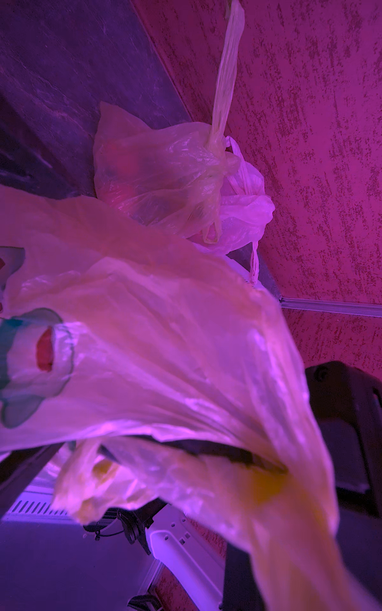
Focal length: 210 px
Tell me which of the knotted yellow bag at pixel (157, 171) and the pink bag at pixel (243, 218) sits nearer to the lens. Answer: The knotted yellow bag.
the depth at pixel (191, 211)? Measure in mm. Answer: ~374 mm.
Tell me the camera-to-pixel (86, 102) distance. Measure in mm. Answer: ~379 mm.
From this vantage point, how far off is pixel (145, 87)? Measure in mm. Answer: ~447 mm.
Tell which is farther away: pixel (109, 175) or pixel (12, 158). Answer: Pixel (109, 175).
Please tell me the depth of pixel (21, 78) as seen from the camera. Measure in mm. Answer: ~322 mm.
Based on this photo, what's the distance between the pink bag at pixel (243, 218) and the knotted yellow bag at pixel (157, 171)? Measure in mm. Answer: ~188 mm.
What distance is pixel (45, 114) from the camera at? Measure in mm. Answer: ~344 mm.
